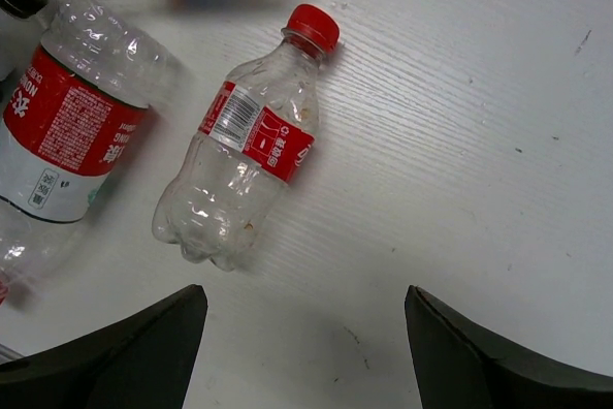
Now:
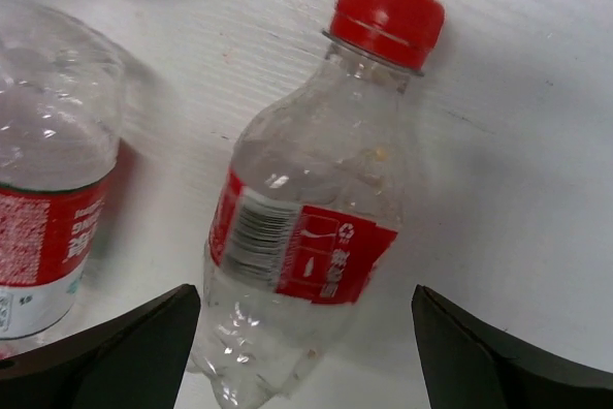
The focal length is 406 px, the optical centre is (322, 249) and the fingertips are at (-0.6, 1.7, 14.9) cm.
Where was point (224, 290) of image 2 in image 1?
[208, 151]
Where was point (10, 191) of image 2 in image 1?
[95, 91]
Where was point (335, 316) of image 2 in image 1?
[275, 188]
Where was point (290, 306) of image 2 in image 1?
[248, 167]
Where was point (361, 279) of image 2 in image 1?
[290, 164]
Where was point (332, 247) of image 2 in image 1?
[276, 136]
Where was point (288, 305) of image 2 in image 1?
[247, 165]
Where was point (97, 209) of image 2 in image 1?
[131, 132]
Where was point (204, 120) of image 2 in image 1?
[206, 94]
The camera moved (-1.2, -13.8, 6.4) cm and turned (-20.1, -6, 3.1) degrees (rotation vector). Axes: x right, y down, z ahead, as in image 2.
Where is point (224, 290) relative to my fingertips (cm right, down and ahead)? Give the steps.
Match in image 1: (208, 151)
Lens distortion: small
Without the rotation = (208, 151) rotated by (20.1, 6, -3.1) degrees = (229, -10)
Parallax in y = -10 - 290 = -300 px
Pixels from centre = -10 - 249 = -259 px
Depth = (focal length × move down - pixels from centre × move ahead) / parallax = (406 × (-13.8) - (-259) × 6.4) / (-300) = (-5602.8 - (-1657.6)) / (-300) = -3945.2 / (-300) = 13.2 cm
Right of the camera = (x - centre x) × depth / focal length = (224 - 322) × 13.2 / 406 = -3.2 cm
Down from the camera = (y - centre y) × depth / focal length = (290 - 249) × 13.2 / 406 = 1.3 cm
Offset = (right, down, depth) - fingertips = (-3.2, 1.3, 13.2) - (-0.6, 1.7, 14.9) = (-2.6, -0.4, -1.7) cm
Would the fingertips close on that exact spot? maybe
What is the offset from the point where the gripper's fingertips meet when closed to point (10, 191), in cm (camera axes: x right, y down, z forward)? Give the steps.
Match in image 1: (95, 91)
Lens distortion: small
Without the rotation = (95, 91) rotated by (20.1, 6, -3.1) degrees = (92, -76)
Parallax in y = -76 - 191 = -267 px
Pixels from centre = -76 - 249 = -325 px
Depth = (focal length × move down - pixels from centre × move ahead) / parallax = (406 × (-13.8) - (-325) × 6.4) / (-267) = (-5602.8 - (-2080)) / (-267) = -3522.8 / (-267) = 13.2 cm
Right of the camera ≈ -10.3 cm
Down from the camera ≈ -1.9 cm
Offset = (right, down, depth) - fingertips = (-10.3, -1.9, 13.2) - (-0.6, 1.7, 14.9) = (-9.7, -3.6, -1.7) cm
Would the fingertips close on that exact spot? no
